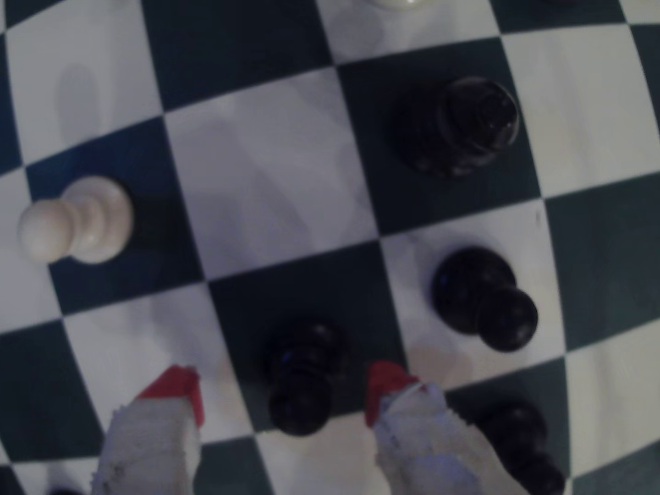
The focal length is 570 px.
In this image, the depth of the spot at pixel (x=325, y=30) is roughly 110 mm.
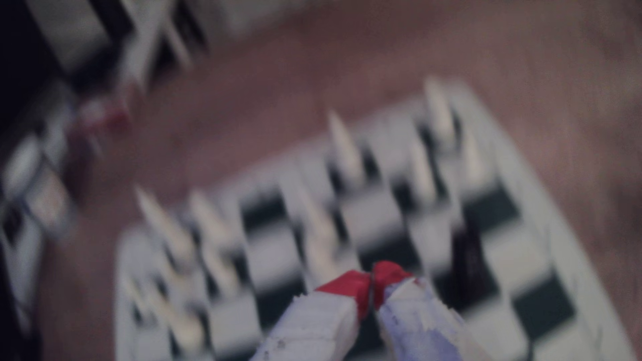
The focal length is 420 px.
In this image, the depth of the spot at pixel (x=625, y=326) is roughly 174 mm.
